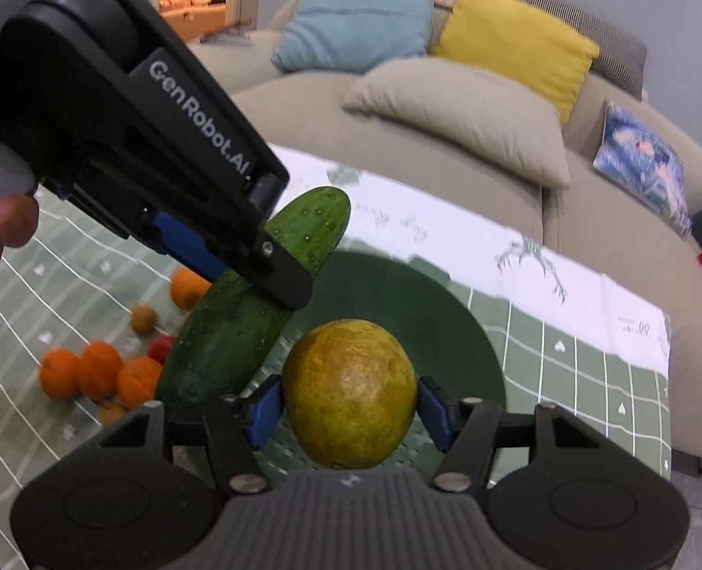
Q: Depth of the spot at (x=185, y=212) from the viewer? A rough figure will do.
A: about 0.09 m
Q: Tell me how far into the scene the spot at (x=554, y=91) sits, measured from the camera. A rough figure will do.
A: about 0.71 m
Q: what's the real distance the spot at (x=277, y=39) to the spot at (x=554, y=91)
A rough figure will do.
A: about 0.84 m
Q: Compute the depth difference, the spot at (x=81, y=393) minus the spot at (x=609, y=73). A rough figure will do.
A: about -0.49 m
